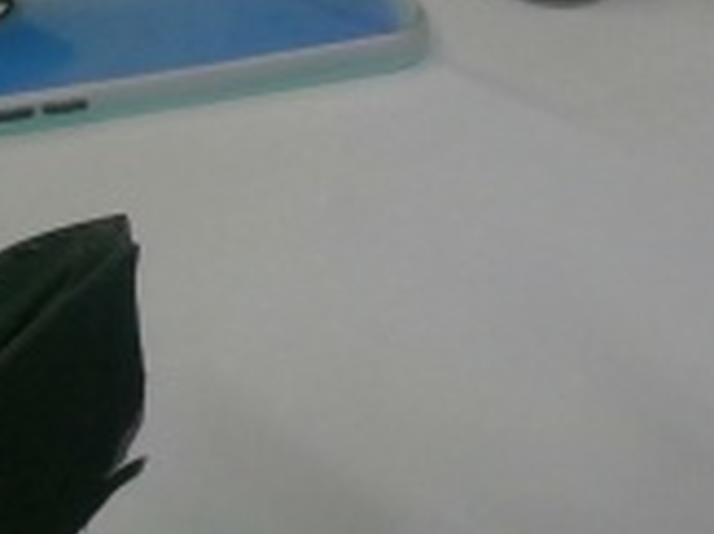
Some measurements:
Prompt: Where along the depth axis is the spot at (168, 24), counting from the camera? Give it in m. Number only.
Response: 0.276

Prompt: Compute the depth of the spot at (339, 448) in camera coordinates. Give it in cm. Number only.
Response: 17.8

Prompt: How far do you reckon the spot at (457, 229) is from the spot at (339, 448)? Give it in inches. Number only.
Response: 2.4

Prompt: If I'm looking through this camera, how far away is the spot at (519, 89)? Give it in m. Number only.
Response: 0.251

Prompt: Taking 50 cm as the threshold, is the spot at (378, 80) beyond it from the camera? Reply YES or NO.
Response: NO

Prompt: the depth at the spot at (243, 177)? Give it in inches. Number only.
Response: 9.1

